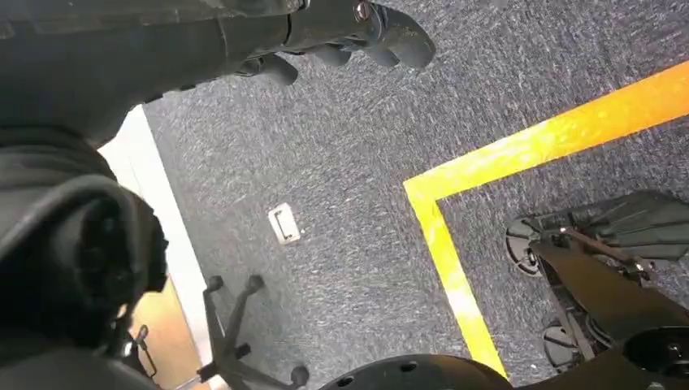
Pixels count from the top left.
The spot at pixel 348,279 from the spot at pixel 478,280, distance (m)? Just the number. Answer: 0.31
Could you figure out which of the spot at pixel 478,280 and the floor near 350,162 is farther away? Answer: floor near 350,162
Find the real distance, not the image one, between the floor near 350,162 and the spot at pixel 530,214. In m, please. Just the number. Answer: 0.36
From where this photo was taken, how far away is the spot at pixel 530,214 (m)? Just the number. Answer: 0.52
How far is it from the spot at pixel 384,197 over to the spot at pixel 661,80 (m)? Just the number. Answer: 0.44
